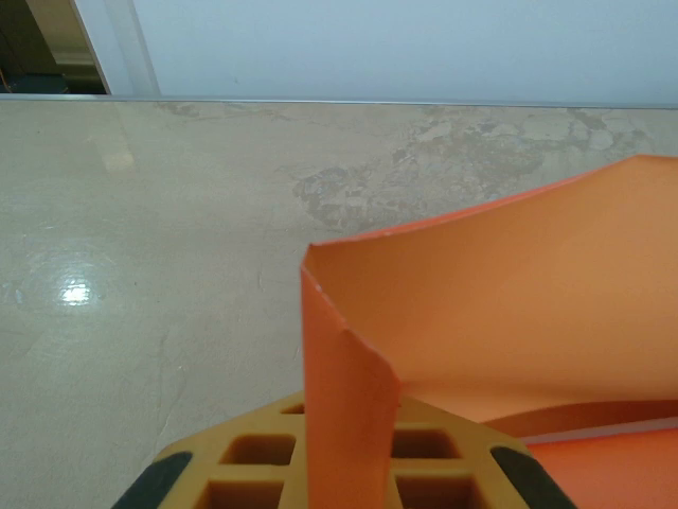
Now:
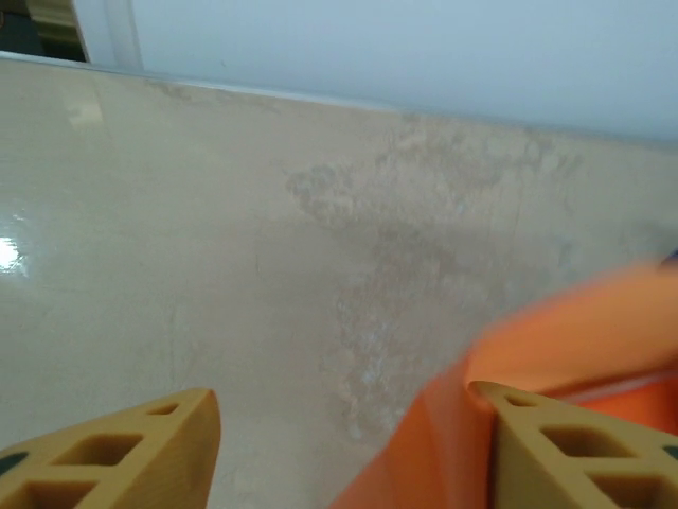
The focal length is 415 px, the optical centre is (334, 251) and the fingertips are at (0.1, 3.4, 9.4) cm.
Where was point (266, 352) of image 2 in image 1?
[263, 373]
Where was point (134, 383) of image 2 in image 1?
[117, 413]
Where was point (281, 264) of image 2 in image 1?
[285, 274]
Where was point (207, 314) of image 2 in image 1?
[200, 333]
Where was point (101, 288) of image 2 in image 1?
[92, 311]
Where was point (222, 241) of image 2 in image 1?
[223, 253]
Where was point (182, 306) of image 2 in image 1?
[175, 327]
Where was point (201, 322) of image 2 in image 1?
[194, 343]
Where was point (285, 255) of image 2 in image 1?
[290, 263]
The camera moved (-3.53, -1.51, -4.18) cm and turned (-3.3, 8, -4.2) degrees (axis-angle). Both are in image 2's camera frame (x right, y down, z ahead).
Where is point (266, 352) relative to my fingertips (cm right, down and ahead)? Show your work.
Same point in image 1: (263, 373)
Lens distortion: small
Corrected for the turn = (263, 373) rotated by (3.3, -8, 4.2) degrees = (195, 344)
Parallax in x = 195 - 266 = -71 px
Pixels from centre = 195 - 334 = -139 px
Depth = (focal length * move right - pixels from centre * move ahead) / parallax = (415 * (-3.53) - (-139) * (-4.18)) / (-71) = (-1464.95 - 581.02) / (-71) = -2045.97 / (-71) = 28.8 cm
Right of the camera = (x - centre x) * depth / focal length = (266 - 334) * 28.8 / 415 = -4.7 cm
Down from the camera = (y - centre y) * depth / focal length = (352 - 251) * 28.8 / 415 = 7.0 cm
Offset = (right, down, depth) - fingertips = (-4.7, 7.0, 28.8) - (0.1, 3.4, 9.4) = (-4.8, 3.6, 19.4) cm
Between the fingers? no
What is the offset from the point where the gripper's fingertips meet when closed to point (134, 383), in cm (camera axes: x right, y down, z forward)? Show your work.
Same point in image 1: (117, 413)
Lens distortion: small
Corrected for the turn = (117, 413) rotated by (3.3, -8, 4.2) degrees = (31, 380)
Parallax in x = 31 - 134 = -103 px
Pixels from centre = 31 - 334 = -303 px
Depth = (focal length * move right - pixels from centre * move ahead) / parallax = (415 * (-3.53) - (-303) * (-4.18)) / (-103) = (-1464.95 - 1266.54) / (-103) = -2731.49 / (-103) = 26.5 cm
Right of the camera ≈ -13.0 cm
Down from the camera ≈ 8.5 cm
Offset = (right, down, depth) - fingertips = (-13.0, 8.5, 26.5) - (0.1, 3.4, 9.4) = (-13.1, 5.1, 17.1) cm
Between the fingers? no
